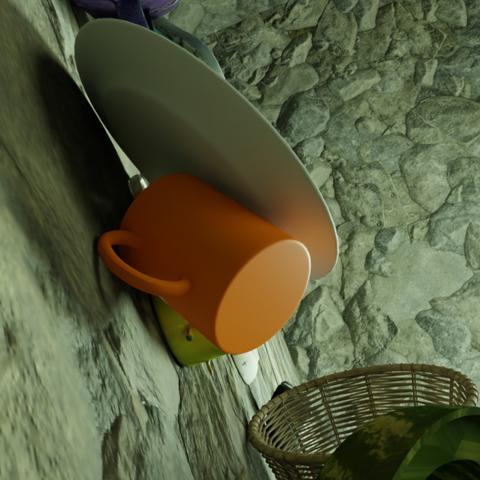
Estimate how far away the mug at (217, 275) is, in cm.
37.7
